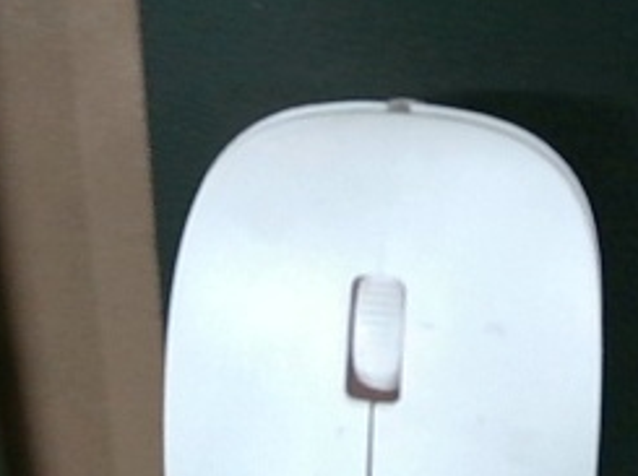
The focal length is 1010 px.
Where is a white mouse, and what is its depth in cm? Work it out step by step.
Pixel: (386, 378)
Edge pixels: (167, 443), (596, 456)
Span in the image = √((596 − 167)² + (456 − 443)²) = 429 px
Actual span ≈ 5.4 cm
Depth = focal length × actual span ÷ span in the image = 1010 × 5.4 ÷ 429 = 12.7 cm
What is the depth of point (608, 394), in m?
0.169
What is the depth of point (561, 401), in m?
0.121
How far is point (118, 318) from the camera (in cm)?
18.3
